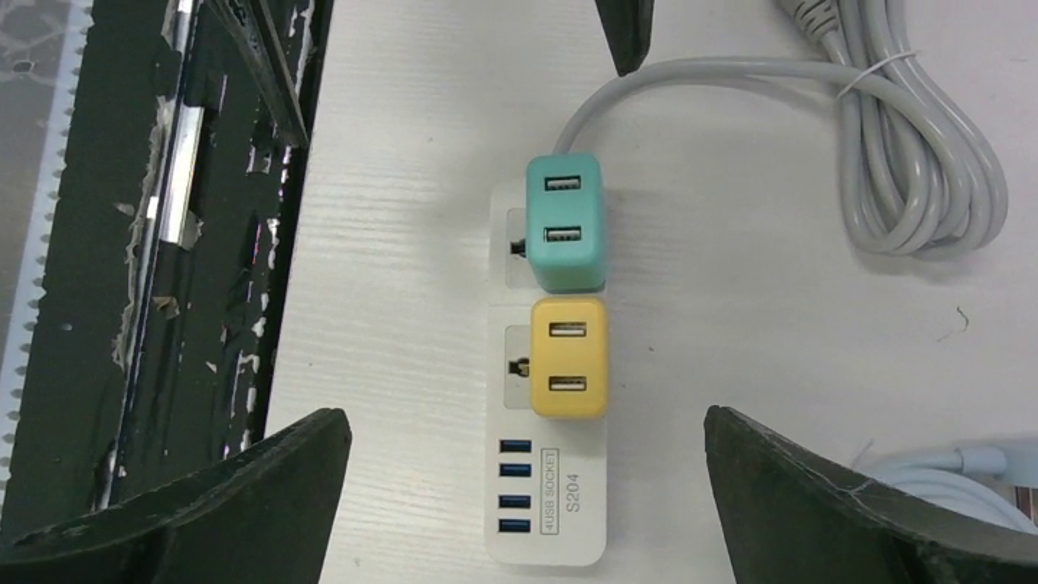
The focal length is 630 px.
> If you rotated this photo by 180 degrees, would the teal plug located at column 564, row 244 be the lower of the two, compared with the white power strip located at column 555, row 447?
yes
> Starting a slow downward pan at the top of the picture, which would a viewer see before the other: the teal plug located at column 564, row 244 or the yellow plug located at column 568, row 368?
the teal plug
